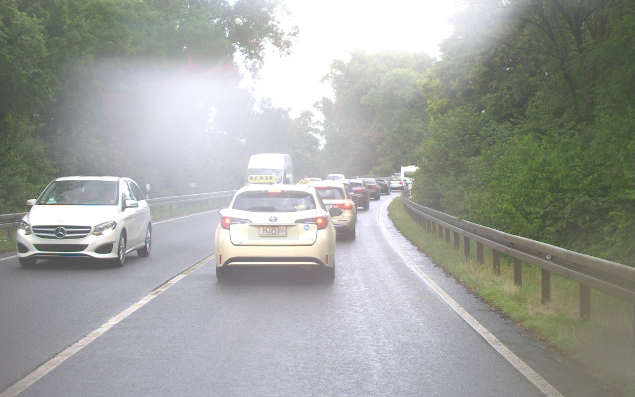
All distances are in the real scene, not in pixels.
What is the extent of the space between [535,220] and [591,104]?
15880 mm

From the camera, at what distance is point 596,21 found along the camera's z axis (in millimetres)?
31964

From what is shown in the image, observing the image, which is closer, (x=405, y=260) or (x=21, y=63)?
(x=405, y=260)

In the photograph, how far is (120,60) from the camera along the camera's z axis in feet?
154

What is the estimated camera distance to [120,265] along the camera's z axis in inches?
776

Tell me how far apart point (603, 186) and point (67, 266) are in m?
9.59

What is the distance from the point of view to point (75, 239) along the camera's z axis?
1957 cm

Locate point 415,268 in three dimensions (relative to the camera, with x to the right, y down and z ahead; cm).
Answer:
(172, 127, 1951)

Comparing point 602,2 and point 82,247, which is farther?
point 602,2

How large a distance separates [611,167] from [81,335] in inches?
509

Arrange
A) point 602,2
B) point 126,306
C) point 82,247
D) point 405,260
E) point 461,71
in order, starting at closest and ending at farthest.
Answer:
point 126,306
point 82,247
point 405,260
point 602,2
point 461,71

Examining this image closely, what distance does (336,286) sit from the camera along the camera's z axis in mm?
15978

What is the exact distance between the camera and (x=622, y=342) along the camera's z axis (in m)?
10.00

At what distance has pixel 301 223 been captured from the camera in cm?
1570

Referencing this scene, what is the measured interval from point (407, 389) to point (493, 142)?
27.5 metres

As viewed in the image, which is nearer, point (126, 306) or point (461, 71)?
point (126, 306)

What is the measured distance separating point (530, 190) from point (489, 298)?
762cm

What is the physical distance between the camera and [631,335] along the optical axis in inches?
428

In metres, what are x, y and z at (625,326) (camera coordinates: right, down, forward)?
(3.24, 1.37, 11.85)

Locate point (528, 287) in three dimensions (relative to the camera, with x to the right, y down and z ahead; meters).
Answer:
(2.87, 1.24, 15.27)

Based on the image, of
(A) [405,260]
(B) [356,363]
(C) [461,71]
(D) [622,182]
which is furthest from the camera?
(C) [461,71]

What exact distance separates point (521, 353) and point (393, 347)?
1143mm

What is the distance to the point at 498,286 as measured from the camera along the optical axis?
14.5m
